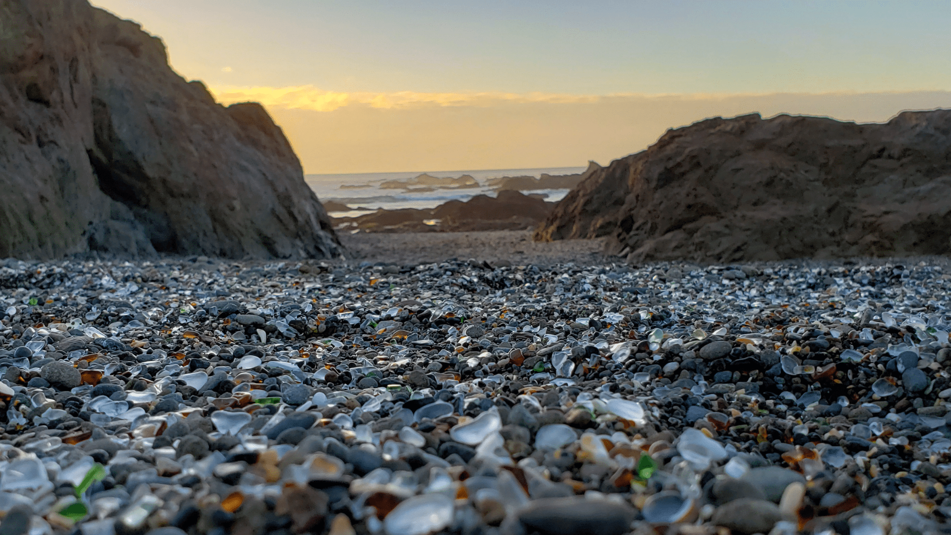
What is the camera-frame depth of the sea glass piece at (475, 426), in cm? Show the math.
Edge pixels: (452, 439), (500, 416)
Real span parallel to the image plane ≈ 2.8 cm
Span in the image = √((500 - 452)² + (439 - 416)²) = 53 px
Focal length ≈ 810 px
Depth = focal length · real span / span in the image = 810 · 2.8 / 53 = 42.8 cm
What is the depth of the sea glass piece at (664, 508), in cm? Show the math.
Edge pixels: (643, 506), (692, 506)
Real span parallel to the image plane ≈ 2.1 cm
Span in the image = 692 - 643 = 49 px
Depth = focal length · real span / span in the image = 810 · 2.1 / 49 = 34.7 cm
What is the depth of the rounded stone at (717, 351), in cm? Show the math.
Edge pixels: (698, 354), (731, 346)
Real span parallel to the image plane ≈ 2.6 cm
Span in the image = √((731 - 698)² + (354 - 346)²) = 34 px
Depth = focal length · real span / span in the image = 810 · 2.6 / 34 = 61.9 cm
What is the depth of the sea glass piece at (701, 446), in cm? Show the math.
Edge pixels: (687, 428), (720, 460)
Real span parallel to the image plane ≈ 2.4 cm
Span in the image = √((720 - 687)² + (460 - 428)²) = 46 px
Depth = focal length · real span / span in the image = 810 · 2.4 / 46 = 42.3 cm
